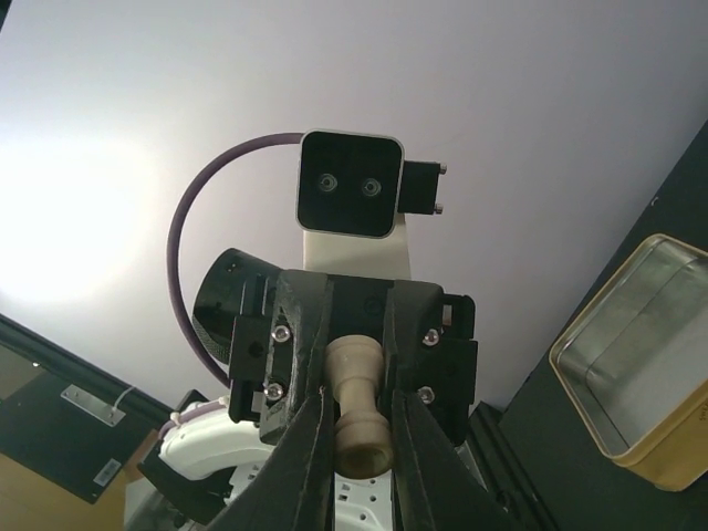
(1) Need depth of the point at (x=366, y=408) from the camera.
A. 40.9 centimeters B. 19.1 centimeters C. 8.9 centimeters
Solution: C.
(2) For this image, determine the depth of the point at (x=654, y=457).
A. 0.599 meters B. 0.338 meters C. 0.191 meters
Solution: B.
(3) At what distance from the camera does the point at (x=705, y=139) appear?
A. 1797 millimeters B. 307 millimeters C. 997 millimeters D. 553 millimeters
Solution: D.
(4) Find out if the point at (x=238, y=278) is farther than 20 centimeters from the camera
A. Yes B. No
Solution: A.
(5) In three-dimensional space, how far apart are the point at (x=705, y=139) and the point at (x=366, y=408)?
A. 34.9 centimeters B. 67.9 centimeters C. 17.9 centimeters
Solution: B.
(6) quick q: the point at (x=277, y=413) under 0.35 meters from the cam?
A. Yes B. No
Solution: A.
